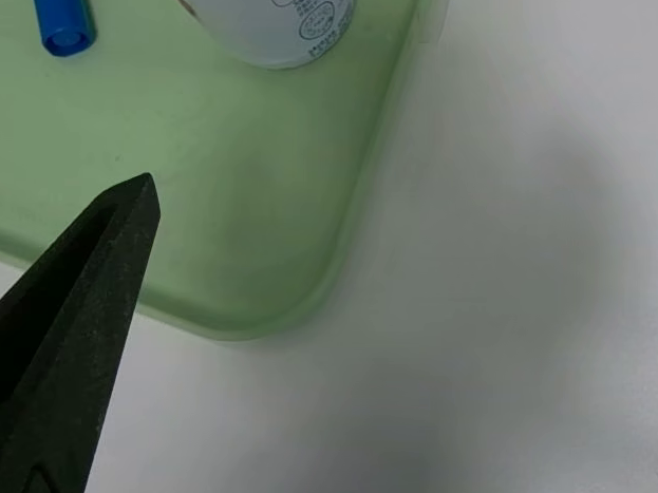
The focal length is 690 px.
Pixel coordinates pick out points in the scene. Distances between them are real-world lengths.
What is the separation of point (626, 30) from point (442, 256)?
8.9cm

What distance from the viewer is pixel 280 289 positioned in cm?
21.3

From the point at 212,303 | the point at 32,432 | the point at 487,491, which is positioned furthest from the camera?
the point at 212,303

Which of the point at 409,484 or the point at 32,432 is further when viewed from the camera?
the point at 409,484

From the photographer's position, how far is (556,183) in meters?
0.200

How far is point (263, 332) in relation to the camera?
0.211 metres

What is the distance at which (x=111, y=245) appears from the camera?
10.0 cm

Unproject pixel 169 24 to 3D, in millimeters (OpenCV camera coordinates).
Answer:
(-54, -76, 234)

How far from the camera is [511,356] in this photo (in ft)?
0.646

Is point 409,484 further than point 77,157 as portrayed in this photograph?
No

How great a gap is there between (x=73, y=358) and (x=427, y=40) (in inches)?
6.47

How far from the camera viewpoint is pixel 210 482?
0.212 meters

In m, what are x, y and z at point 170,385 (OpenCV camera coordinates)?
(-0.050, 0.044, 0.219)

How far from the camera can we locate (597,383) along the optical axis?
0.191 metres

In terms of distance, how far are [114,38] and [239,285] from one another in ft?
0.324

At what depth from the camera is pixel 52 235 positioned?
23.3 centimetres

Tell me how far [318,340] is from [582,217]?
87 mm

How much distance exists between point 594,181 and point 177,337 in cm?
13.7

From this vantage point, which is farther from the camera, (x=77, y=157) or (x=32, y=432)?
(x=77, y=157)

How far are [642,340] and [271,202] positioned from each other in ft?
0.383

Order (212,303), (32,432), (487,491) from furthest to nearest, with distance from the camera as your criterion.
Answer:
(212,303) → (487,491) → (32,432)

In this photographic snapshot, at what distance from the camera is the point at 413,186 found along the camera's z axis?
0.689ft

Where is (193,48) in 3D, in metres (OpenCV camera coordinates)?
(-0.045, -0.067, 0.231)
